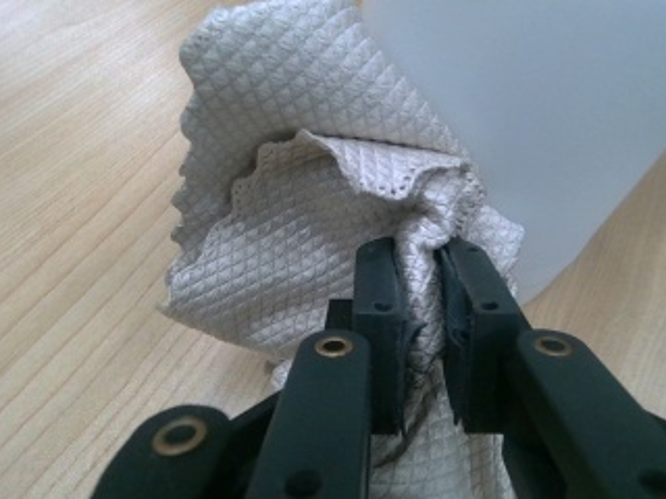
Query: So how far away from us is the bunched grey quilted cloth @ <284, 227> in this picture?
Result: 0.101 m
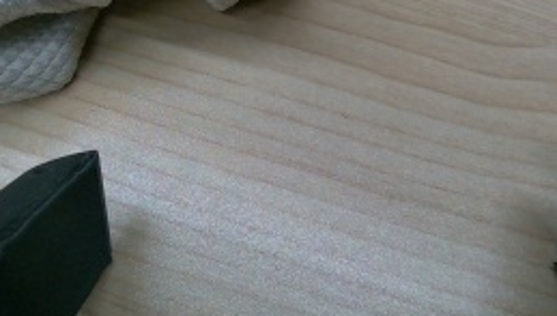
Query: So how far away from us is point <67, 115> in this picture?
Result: 0.110 m
